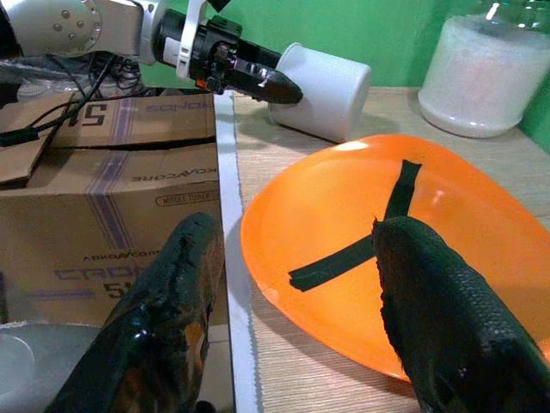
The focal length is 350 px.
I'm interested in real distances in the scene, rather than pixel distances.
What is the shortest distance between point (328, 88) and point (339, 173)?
8.0cm

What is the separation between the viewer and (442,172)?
32.3 centimetres

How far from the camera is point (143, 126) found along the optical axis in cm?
75.0

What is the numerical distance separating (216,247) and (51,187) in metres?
0.629

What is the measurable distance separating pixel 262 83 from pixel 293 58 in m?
0.044

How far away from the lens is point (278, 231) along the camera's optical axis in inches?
10.52

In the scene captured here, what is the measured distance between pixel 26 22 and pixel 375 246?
0.966 ft

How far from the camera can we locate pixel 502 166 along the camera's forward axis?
1.138 feet

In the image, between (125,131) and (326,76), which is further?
(125,131)

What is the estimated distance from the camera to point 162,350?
62 millimetres

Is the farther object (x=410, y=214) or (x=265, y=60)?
(x=265, y=60)

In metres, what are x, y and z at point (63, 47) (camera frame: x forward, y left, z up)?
(0.280, 0.169, 0.125)

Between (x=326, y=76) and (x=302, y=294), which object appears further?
(x=326, y=76)

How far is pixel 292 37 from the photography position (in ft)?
1.371

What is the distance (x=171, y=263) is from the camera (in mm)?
73

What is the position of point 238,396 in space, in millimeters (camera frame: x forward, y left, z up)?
(194, 20, -107)

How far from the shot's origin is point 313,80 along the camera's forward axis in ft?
1.073

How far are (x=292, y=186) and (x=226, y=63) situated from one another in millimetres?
123

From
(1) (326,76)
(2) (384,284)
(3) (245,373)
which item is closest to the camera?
(2) (384,284)

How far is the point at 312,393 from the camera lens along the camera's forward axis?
0.192 metres

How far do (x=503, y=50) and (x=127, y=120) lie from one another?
2.276ft

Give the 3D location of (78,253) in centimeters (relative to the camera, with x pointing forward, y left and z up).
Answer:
(68.1, 38.1, -9.6)

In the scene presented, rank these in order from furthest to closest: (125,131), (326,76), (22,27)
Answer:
(125,131) → (326,76) → (22,27)
